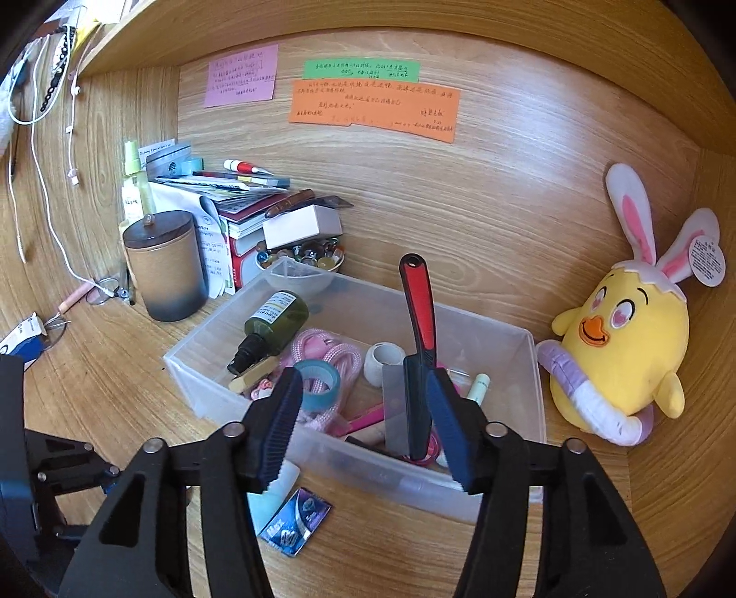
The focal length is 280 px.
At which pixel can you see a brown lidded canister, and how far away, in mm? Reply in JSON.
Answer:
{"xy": [166, 267], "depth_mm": 248}

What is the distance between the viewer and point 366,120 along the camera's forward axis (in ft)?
0.913

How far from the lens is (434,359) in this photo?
0.216 meters

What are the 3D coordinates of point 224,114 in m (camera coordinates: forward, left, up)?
(0.326, 0.213, 0.294)

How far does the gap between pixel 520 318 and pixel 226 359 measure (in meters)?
0.342

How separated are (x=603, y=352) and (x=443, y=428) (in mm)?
202

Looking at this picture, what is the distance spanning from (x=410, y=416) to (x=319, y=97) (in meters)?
0.358

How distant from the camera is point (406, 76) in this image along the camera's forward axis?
231 mm

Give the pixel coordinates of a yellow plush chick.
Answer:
(630,341)

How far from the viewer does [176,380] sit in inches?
6.77

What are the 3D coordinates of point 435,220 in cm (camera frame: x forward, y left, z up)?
(31.5, -8.5, 9.9)

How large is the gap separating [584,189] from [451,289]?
0.211 meters

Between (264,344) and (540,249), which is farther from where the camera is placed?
(540,249)

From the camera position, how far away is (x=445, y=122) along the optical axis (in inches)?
9.82

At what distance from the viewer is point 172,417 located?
0.197 meters

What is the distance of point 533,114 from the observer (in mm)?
205

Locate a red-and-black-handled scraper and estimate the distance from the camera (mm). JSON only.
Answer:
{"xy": [421, 322], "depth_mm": 227}

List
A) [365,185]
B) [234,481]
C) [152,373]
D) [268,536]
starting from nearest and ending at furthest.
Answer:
1. [234,481]
2. [268,536]
3. [152,373]
4. [365,185]

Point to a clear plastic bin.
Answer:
(193,368)

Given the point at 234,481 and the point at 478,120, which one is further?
the point at 478,120

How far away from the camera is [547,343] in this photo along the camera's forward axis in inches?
9.57
